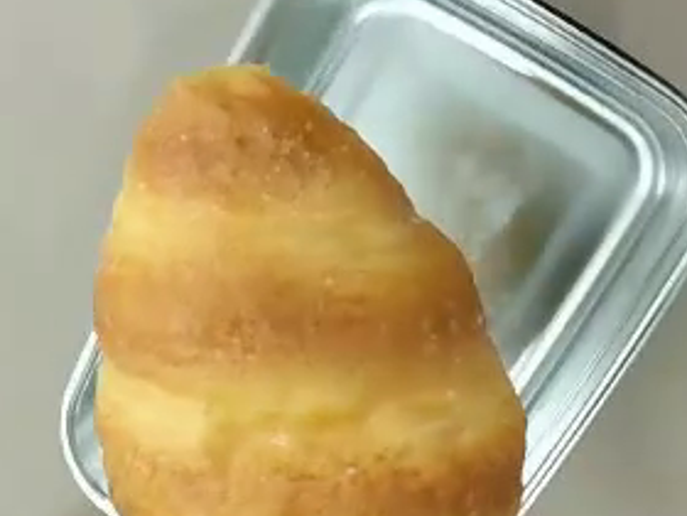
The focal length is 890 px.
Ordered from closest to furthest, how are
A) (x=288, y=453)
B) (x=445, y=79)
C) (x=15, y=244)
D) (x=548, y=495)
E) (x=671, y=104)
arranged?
(x=288, y=453) < (x=671, y=104) < (x=445, y=79) < (x=548, y=495) < (x=15, y=244)

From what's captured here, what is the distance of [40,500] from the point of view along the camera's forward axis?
32.7cm

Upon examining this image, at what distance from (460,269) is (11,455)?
0.276 metres

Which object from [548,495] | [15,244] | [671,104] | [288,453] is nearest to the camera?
[288,453]

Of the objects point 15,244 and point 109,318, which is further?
point 15,244

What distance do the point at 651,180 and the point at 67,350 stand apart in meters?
0.208

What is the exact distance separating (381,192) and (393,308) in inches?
0.54

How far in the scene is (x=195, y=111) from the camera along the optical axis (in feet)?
0.317

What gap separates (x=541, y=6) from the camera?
203 millimetres

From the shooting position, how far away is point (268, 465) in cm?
9.1

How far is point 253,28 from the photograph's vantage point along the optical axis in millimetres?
219

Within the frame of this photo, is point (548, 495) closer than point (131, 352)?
No

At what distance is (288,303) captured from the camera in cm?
9.2

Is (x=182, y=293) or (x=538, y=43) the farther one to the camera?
(x=538, y=43)

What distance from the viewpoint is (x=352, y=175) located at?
0.098 m

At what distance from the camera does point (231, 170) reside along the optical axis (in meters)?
0.094

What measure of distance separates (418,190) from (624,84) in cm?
8.1

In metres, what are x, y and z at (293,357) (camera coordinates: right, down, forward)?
(-0.005, 0.010, 0.092)

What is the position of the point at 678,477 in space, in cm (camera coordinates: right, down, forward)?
(11.0, 7.2, 27.2)

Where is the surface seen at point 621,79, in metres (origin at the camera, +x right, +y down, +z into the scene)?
(0.068, -0.043, 0.206)

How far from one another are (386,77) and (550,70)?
0.162 ft

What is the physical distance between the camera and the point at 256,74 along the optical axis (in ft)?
0.330
